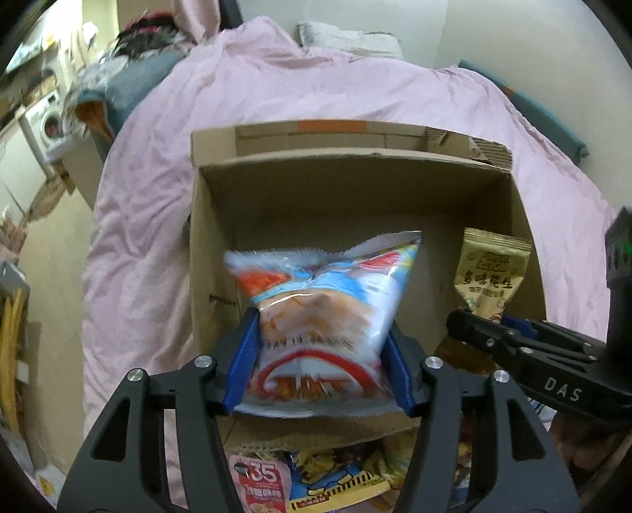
> Report the depth value at pixel (415, 221). Answer in centimeters.
26.3
> What depth would a depth sensor at the camera report for pixel (440, 434) in centimeters?
4.4
> Is pixel (337, 73) nearer the camera than pixel (335, 162), or is it the reverse?
pixel (335, 162)
> Need depth of pixel (269, 103) from the camera. Answer in centimeters.
46.4
> How far back from the lens is pixel (110, 235) in centimeters?
23.7
